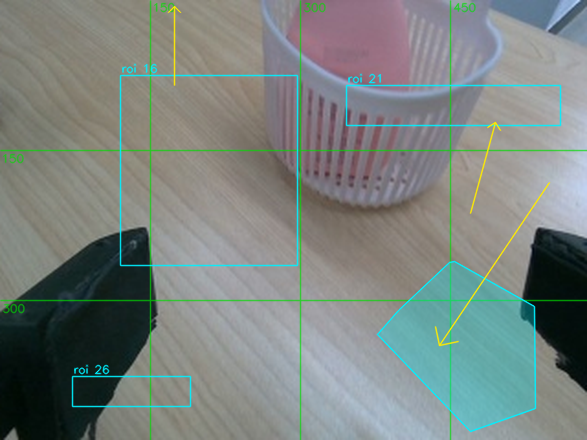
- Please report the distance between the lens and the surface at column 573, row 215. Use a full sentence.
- The estimated depth of the surface at column 573, row 215 from the camera is 24.1 centimeters.
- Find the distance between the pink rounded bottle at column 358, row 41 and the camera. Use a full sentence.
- The camera sees the pink rounded bottle at column 358, row 41 at a depth of 18.2 centimeters.
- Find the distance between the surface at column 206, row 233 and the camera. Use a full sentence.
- The z-distance from the camera to the surface at column 206, row 233 is 23.3 centimeters.
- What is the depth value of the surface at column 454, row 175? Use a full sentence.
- The surface at column 454, row 175 lies at roughly 26.1 centimeters from the camera.
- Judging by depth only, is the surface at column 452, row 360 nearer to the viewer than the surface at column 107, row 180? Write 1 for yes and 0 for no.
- 1
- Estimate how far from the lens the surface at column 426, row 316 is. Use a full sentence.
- The distance from the camera to the surface at column 426, row 316 comes out to 20.3 centimeters.
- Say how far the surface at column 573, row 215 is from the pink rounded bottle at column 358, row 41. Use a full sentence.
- distance from the surface at column 573, row 215 to the pink rounded bottle at column 358, row 41 is roughly 17.4 centimeters
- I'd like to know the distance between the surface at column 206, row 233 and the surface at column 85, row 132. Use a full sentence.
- The segment joining the surface at column 206, row 233 and the surface at column 85, row 132 has a length of 13.1 centimeters.
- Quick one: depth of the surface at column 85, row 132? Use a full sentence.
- From the lens, the surface at column 85, row 132 is about 28.5 centimeters away.
